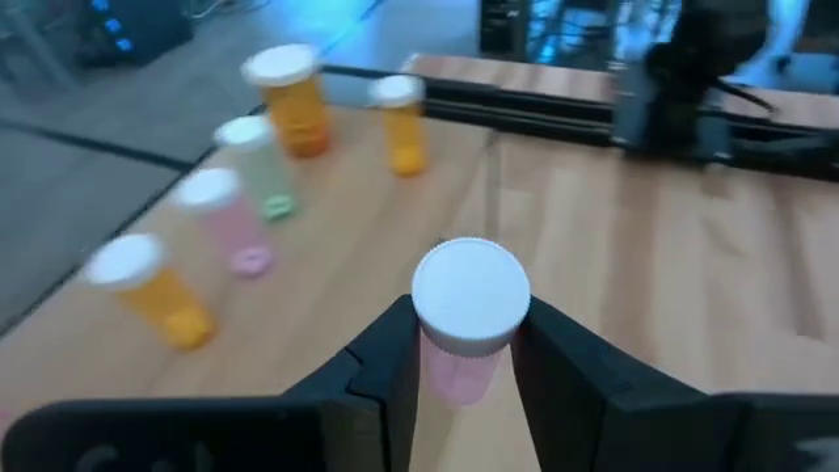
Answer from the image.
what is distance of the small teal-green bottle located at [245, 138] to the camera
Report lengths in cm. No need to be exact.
Its depth is about 23 cm.
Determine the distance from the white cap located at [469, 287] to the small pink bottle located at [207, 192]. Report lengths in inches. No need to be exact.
Best guess: 6 in.
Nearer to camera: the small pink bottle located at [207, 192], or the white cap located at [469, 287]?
The white cap sits closer.
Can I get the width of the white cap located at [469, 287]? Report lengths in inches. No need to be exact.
Maybe 1 in.
